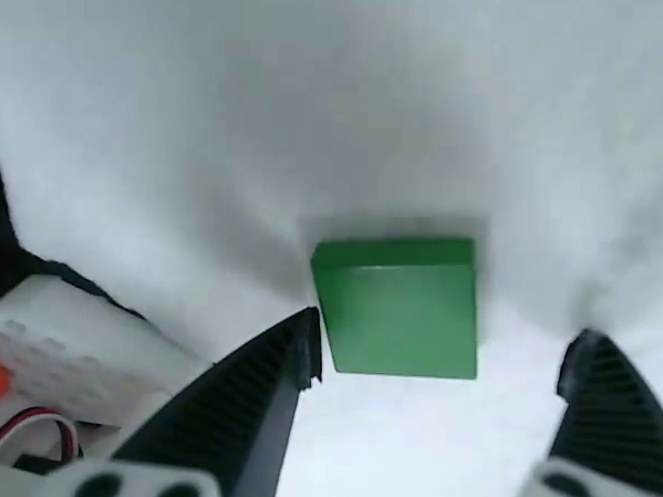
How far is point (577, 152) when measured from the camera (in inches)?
3.69

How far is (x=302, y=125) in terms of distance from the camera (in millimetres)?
102

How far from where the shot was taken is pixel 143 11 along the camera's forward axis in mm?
97

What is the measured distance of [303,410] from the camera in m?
0.154

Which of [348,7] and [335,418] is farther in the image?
[335,418]

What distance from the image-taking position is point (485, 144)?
0.097 meters

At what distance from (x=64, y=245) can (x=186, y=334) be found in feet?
0.132

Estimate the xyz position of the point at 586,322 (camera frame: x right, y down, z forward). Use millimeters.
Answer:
(59, 17, 115)

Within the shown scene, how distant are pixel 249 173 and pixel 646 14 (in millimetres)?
79

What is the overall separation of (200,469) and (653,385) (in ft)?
0.350

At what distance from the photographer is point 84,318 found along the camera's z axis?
0.137 metres

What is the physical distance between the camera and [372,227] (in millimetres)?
112

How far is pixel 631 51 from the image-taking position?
0.083 meters

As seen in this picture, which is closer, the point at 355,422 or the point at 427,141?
the point at 427,141

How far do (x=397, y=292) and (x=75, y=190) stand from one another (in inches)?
3.25

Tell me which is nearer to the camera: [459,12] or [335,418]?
[459,12]

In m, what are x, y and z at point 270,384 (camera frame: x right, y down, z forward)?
(-0.012, 0.027, 0.100)
